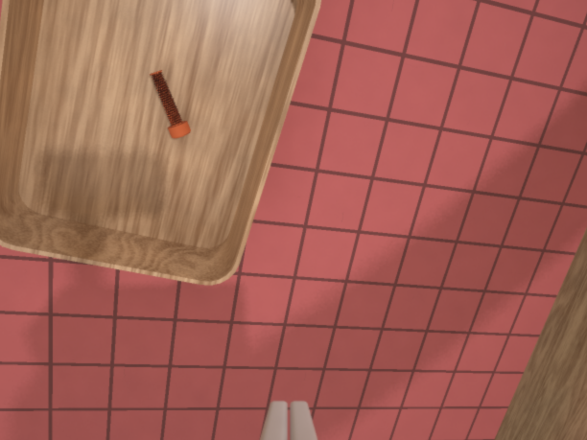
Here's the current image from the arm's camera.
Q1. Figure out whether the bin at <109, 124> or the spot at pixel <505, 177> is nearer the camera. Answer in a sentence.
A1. The bin at <109, 124> is nearer.

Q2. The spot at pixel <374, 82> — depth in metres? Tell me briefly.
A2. Depth: 0.361 meters.

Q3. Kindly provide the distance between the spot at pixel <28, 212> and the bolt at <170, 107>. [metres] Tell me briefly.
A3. Somewhere around 0.134 meters.

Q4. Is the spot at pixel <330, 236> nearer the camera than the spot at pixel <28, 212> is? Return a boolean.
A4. false

